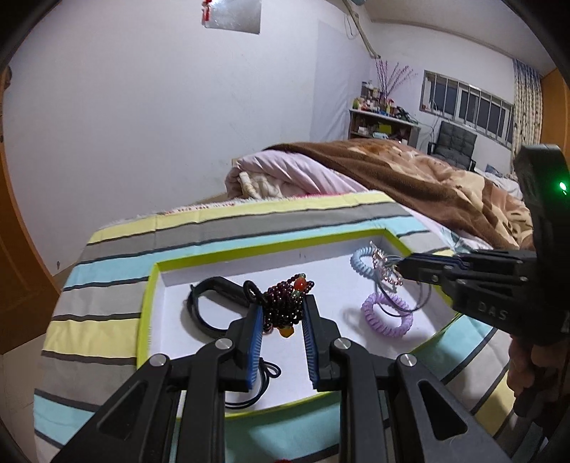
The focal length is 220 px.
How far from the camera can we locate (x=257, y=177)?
0.62m

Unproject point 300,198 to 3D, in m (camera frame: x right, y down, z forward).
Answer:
(0.035, -0.084, 0.386)

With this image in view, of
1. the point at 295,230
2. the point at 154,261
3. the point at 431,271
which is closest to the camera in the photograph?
the point at 431,271

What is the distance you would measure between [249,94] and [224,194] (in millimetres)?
689

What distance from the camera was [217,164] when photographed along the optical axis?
1.24m

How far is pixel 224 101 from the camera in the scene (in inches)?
41.37

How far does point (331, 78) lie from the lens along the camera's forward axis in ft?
5.04

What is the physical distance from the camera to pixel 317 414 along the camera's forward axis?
0.400 ft

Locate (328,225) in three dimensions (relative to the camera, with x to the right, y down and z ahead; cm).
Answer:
(7.0, -2.8, 32.0)

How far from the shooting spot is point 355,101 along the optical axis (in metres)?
1.92

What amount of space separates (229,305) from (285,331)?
0.09 m

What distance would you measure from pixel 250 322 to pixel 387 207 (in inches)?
14.86

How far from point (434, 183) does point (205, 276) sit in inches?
28.46

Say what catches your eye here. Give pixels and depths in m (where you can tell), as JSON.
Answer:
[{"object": "purple coil tie", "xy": [387, 317]}, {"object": "striped cloth", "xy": [107, 263], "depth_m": 0.229}, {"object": "brown blanket", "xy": [428, 178]}, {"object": "black band", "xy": [210, 288]}]

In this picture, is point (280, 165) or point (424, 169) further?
point (424, 169)

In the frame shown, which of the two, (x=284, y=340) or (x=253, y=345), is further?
(x=284, y=340)

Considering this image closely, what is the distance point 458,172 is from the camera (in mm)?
757

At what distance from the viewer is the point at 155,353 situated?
0.461 feet
